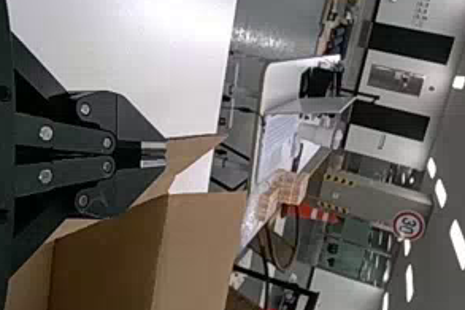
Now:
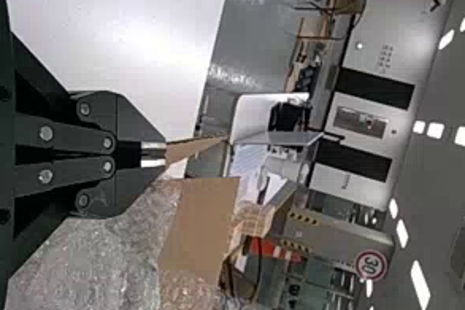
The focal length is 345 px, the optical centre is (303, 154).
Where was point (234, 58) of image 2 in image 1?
[262, 21]
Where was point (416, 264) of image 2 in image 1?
[455, 223]
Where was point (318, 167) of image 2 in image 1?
[353, 129]
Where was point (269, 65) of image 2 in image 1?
[299, 26]
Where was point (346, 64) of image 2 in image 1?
[380, 19]
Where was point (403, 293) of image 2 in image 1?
[442, 251]
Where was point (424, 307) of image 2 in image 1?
[463, 266]
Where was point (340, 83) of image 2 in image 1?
[373, 40]
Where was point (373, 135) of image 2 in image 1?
[410, 93]
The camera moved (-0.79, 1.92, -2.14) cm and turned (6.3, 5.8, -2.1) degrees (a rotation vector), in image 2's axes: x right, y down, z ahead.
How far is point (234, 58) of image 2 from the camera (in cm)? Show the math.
Same point in image 1: (262, 21)
Lens distortion: small
Without the rotation = (262, 21) rotated by (-6.3, -5.8, 2.1) degrees = (232, 59)
Shift in x = 232 - 234 = -2 px, too small to triangulate
Estimated depth: about 278.2 cm
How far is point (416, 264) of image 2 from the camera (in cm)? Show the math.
Same point in image 1: (455, 223)
Lens distortion: small
Without the rotation = (455, 223) rotated by (-6.3, -5.8, 2.1) degrees = (415, 265)
Shift in x = 415 - 416 = -1 px, too small to triangulate
Estimated depth: about 589.3 cm
